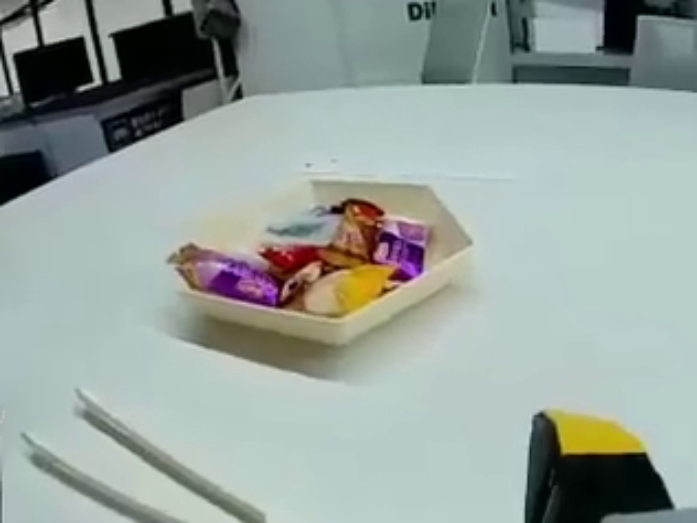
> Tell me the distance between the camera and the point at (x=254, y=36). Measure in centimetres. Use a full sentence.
The camera sees the point at (x=254, y=36) at a depth of 257.0 cm.
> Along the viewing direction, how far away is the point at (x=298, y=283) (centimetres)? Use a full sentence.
As far as I can tell, the point at (x=298, y=283) is 29.5 cm from the camera.
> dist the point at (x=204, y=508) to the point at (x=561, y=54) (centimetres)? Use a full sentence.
The actual distance between the point at (x=204, y=508) and the point at (x=561, y=54) is close to 214.3 cm.
